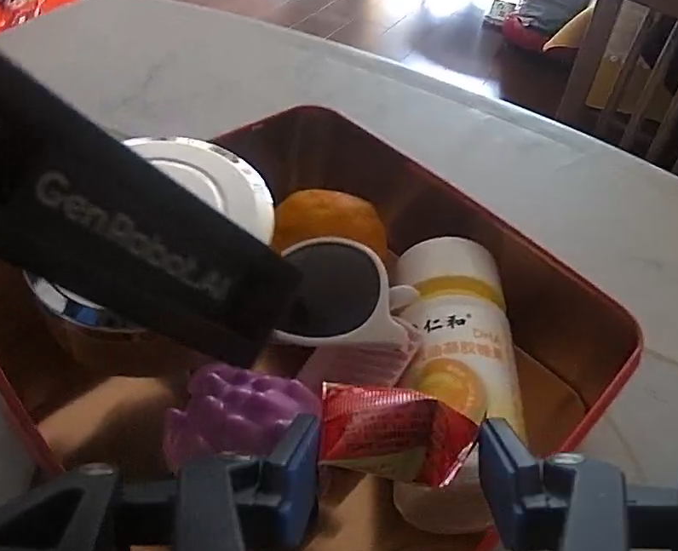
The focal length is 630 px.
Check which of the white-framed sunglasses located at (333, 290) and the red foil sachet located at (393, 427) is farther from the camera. The white-framed sunglasses is farther.
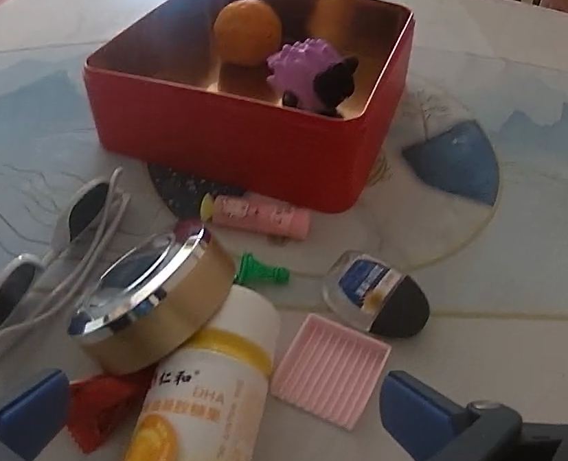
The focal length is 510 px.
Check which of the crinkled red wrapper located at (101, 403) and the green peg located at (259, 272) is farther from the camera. The green peg is farther.
